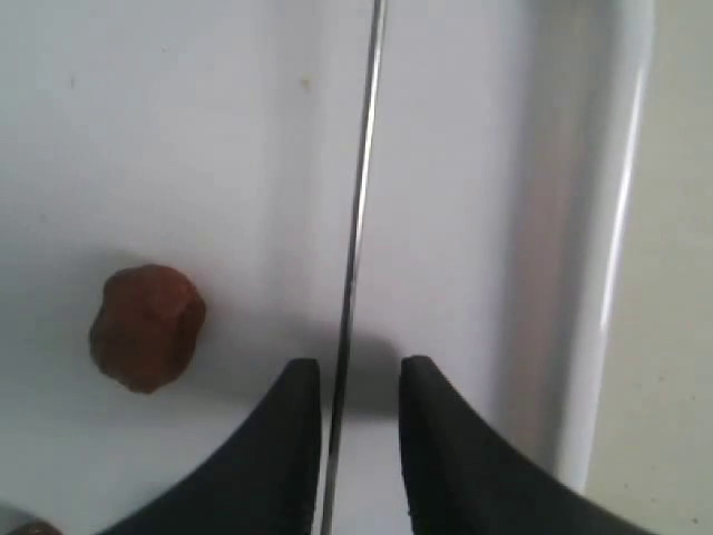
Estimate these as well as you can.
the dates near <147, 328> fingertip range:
48 mm
